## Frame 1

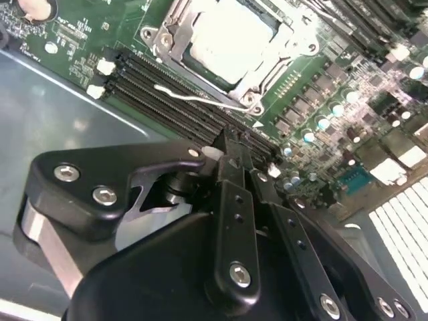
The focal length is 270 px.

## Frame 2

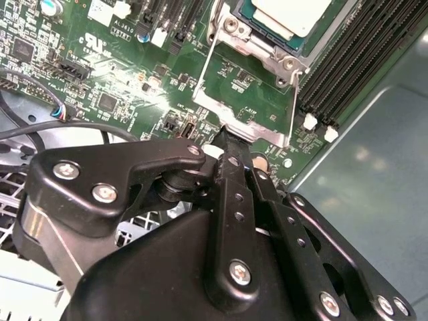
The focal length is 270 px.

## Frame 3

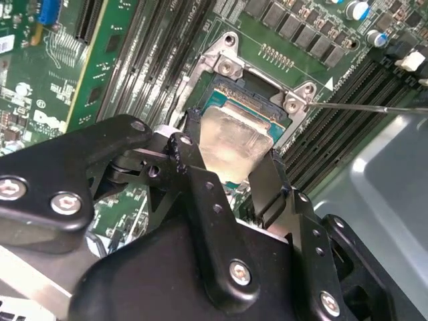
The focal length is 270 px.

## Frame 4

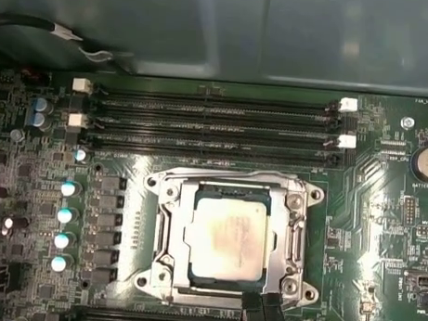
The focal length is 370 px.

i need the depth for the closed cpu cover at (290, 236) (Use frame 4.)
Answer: about 19.9 centimeters
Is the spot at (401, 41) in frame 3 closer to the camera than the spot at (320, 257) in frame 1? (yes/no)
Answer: no
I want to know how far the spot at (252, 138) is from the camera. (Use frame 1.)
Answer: about 21.4 centimeters
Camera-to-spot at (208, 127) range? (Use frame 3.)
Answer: about 14.1 centimeters
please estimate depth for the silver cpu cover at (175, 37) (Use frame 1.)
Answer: about 16.8 centimeters
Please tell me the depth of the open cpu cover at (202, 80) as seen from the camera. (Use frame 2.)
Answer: about 18.3 centimeters
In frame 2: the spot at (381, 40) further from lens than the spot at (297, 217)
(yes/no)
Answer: yes
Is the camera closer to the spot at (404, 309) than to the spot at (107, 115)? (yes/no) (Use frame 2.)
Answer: yes
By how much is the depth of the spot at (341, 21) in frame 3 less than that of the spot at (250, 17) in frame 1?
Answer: 2.1 centimeters
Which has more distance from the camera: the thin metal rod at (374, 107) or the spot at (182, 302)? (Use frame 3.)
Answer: the thin metal rod at (374, 107)
